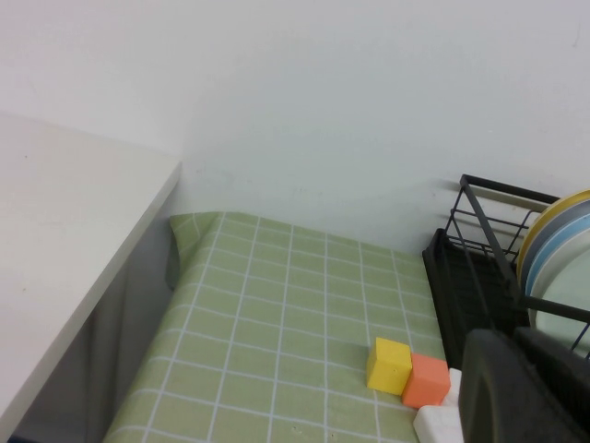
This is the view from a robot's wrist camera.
Input: The spot at pixel (343, 294) — depth (cm)? Digits only.
Output: 70.9
Input: What's the distance from my viewpoint to the spot at pixel (174, 142) (cm)? Digits only.
Output: 80.0
Input: Tell me how much more distant the spot at pixel (286, 220) is than the spot at pixel (347, 372). Use cm. Digits only.
Output: 26.8
Input: Can you tell me which is farther away, the spot at pixel (499, 306) or the spot at pixel (260, 374)?
Output: spot at pixel (499, 306)
Input: Estimate the distance between the camera and the spot at pixel (70, 391). Use cm. Digits only.
Output: 97.3
